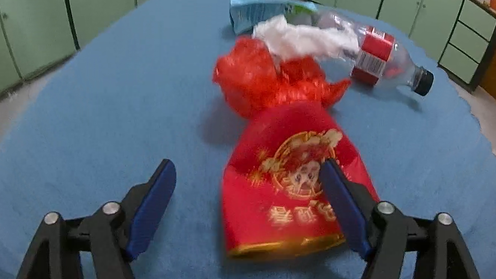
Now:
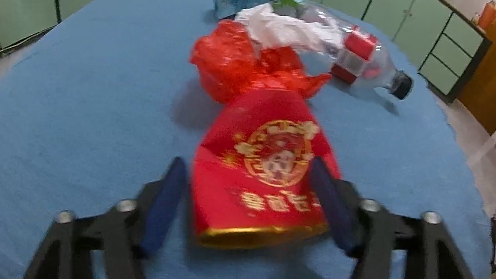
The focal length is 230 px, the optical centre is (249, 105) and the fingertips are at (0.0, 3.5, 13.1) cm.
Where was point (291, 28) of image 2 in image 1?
[308, 37]
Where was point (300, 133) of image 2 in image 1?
[324, 142]
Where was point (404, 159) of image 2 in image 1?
[429, 156]
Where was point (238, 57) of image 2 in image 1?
[259, 72]
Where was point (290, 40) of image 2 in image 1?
[308, 49]
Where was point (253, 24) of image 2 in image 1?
[270, 38]
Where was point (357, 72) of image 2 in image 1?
[377, 73]
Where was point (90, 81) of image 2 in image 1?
[115, 107]
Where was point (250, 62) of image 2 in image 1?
[271, 76]
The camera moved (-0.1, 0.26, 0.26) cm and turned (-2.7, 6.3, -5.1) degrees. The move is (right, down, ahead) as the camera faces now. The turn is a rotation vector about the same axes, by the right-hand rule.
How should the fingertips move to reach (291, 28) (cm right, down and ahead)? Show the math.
In image 1: (308, 37)
Lens distortion: small
With the camera's turn undone = (308, 37) rotated by (2.7, -6.3, 5.1) degrees = (289, 31)
Parallax in y = 31 − 28 = 3 px, too small to triangulate
Estimated depth ≈ 15.2 cm
Right of the camera ≈ 2.9 cm
Down from the camera ≈ -5.4 cm
Offset = (right, down, depth) − fingertips = (2.9, -5.4, 15.2) − (0.0, 3.5, 13.1) = (2.9, -8.9, 2.1) cm
Between the fingers? no
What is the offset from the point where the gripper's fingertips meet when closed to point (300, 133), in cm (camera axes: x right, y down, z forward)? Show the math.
In image 1: (324, 142)
Lens distortion: small
With the camera's turn undone = (324, 142) rotated by (2.7, -6.3, 5.1) degrees = (294, 135)
Parallax in x = 294 − 300 = -6 px, too small to triangulate
Estimated depth ≈ 11.6 cm
Right of the camera = (x − centre x) × depth / focal length = (300 − 249) × 11.6 / 230 = 2.6 cm
Down from the camera = (y − centre y) × depth / focal length = (133 − 105) × 11.6 / 230 = 1.4 cm
Offset = (right, down, depth) − fingertips = (2.6, 1.4, 11.6) − (0.0, 3.5, 13.1) = (2.6, -2.1, -1.5) cm
Between the fingers? no
